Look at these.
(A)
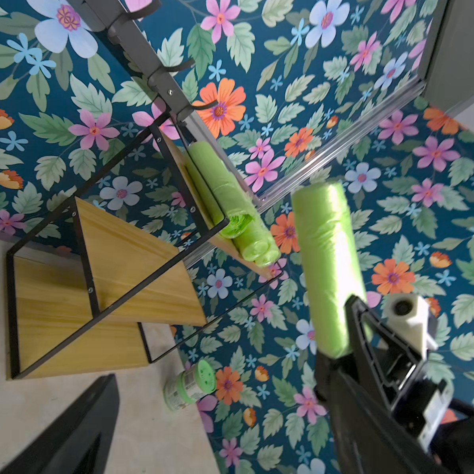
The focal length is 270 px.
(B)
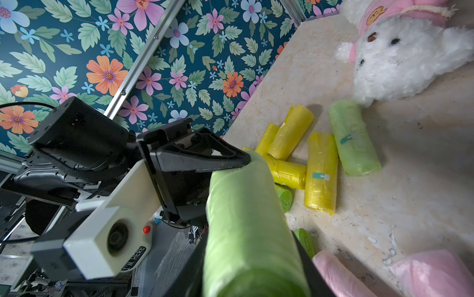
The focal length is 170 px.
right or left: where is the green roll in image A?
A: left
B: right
B
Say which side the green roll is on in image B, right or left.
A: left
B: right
B
